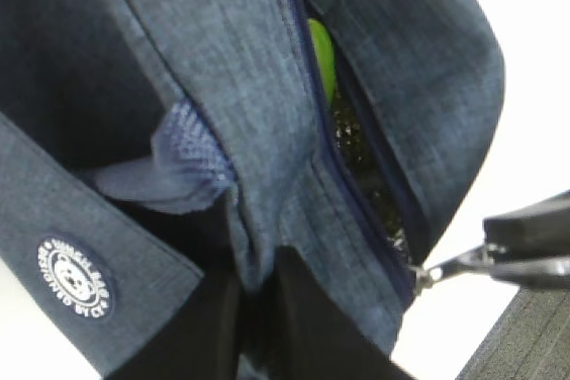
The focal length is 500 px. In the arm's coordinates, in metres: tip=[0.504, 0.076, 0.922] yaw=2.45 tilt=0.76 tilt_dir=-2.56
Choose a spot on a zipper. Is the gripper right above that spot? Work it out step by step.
Zipper: pixel (327, 152)
Spot straight below the gripper: (165, 298)
Offset right in the picture ≈ 0.011 m
Offset up in the picture ≈ 0.026 m
Picture right, in the arm's axes = (cos(yaw), sin(yaw)) = (cos(2.45), sin(2.45)) = (-0.770, 0.638)
Picture up, in the arm's axes = (-sin(yaw), cos(yaw)) = (-0.638, -0.770)
Move = offset right × picture right + offset up × picture up = 0.011 × (-0.770, 0.638) + 0.026 × (-0.638, -0.770) = (-0.025, -0.013) m
New position = tip + move = (0.504, 0.076) + (-0.025, -0.013) = (0.479, 0.063) m
Length of the move = √((-0.025)² + (-0.013)²) = 0.028 m
Lined up (within 0.02 m)? 0.028 ≥ 0.02, so no
